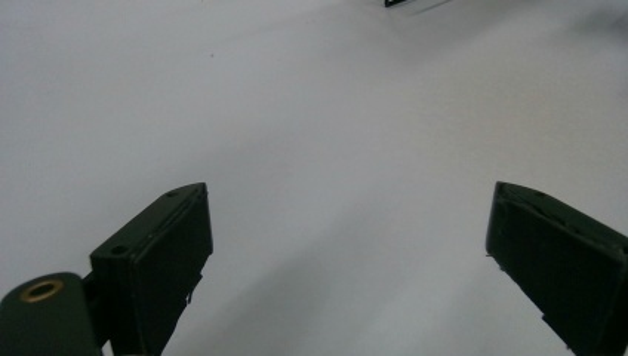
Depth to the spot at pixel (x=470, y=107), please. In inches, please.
About 9.2 inches
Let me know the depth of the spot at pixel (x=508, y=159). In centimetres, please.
About 20.5 centimetres
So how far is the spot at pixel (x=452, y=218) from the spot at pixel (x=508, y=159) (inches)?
About 2.7 inches
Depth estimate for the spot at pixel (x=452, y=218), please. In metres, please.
About 0.174 metres
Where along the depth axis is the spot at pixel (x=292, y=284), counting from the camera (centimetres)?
About 14.5 centimetres
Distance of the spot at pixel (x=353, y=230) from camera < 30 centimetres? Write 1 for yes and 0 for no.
1
